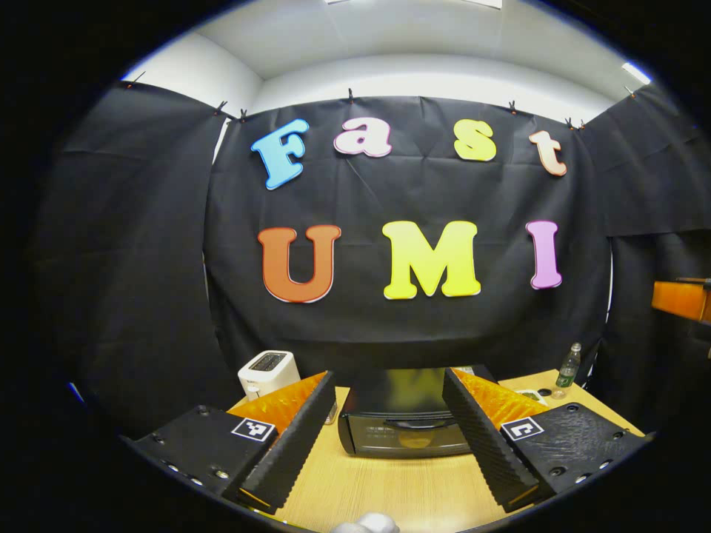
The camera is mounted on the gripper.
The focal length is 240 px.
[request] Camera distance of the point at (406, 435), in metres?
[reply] 0.31 m.
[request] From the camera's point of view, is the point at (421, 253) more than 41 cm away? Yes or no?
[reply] Yes.
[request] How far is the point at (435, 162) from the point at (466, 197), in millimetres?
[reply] 179 mm.
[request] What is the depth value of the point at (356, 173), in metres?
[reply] 0.75 m.
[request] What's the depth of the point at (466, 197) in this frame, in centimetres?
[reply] 71 cm.
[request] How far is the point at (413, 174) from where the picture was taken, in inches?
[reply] 29 in.
